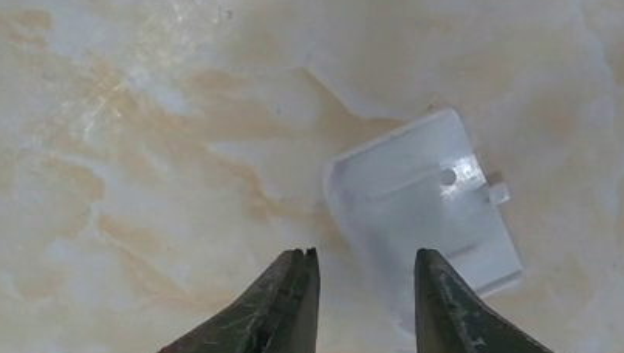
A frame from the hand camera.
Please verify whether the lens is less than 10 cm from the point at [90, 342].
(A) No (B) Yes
A

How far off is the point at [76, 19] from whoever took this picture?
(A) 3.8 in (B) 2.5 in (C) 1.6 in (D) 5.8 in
D

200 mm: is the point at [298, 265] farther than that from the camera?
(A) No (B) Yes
A

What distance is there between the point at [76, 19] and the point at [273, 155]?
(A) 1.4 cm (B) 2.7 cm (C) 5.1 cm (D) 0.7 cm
C

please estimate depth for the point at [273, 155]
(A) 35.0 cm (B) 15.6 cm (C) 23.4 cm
B

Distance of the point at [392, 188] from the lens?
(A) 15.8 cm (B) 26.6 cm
A

